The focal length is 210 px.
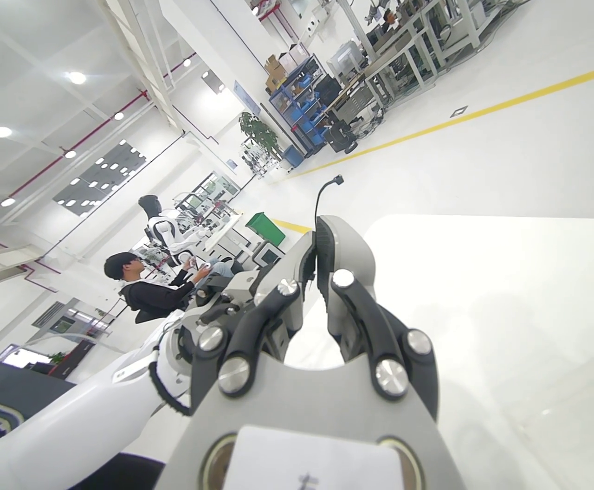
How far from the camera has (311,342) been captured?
403 millimetres

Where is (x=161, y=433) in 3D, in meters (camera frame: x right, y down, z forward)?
(-1.192, 1.588, 1.603)

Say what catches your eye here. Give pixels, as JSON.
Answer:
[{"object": "zip tie", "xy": [338, 180]}]

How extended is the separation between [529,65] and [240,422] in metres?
2.794

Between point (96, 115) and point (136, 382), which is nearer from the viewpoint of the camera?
point (136, 382)

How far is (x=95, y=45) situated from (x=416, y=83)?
5.833 meters

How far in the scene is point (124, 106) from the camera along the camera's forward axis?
5.200 m

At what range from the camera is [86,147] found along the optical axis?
492.1cm

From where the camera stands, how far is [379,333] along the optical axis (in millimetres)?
67

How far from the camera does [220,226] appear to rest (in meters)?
2.890

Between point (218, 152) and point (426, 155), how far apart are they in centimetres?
602.6

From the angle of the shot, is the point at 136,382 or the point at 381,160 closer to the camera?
the point at 136,382

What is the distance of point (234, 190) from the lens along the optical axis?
613.5 cm

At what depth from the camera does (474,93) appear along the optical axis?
1.985m

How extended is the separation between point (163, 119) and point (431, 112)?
21.848 ft

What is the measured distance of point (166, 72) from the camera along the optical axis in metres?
5.267

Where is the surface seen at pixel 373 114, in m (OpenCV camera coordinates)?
(1.059, -2.051, 3.700)

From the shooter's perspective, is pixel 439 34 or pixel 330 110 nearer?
pixel 439 34
